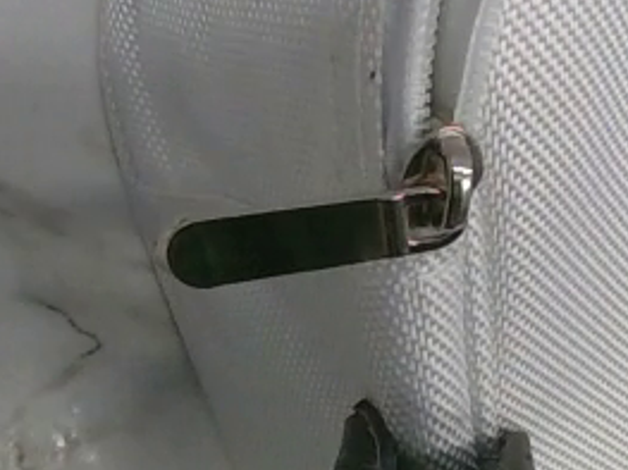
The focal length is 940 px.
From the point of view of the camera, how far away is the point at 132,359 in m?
0.187

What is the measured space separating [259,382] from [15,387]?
1.71 inches

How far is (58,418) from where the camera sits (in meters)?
0.180

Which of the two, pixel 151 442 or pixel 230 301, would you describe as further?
pixel 151 442

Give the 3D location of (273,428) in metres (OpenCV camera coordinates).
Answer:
(-0.007, 0.035, 0.170)

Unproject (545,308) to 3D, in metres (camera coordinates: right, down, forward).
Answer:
(0.032, 0.010, 0.126)

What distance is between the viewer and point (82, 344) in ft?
0.595

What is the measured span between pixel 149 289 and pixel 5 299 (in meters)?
0.026

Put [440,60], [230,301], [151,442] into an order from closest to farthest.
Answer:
[440,60]
[230,301]
[151,442]

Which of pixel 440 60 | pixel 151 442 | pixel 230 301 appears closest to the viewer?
pixel 440 60

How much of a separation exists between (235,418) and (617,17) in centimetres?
10.5

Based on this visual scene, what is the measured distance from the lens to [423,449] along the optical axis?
0.395 feet

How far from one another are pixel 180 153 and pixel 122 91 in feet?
0.059

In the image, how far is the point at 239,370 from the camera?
172 mm

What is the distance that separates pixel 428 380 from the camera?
121mm

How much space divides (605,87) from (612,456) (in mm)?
57

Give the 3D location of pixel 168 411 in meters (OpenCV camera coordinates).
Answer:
(-0.028, 0.035, 0.193)

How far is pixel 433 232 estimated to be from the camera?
116mm

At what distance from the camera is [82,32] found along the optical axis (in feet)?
0.572

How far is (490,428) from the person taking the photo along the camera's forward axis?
12.4 centimetres

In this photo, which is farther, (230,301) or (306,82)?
(230,301)

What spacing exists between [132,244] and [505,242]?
86mm

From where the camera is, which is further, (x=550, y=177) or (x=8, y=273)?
(x=8, y=273)
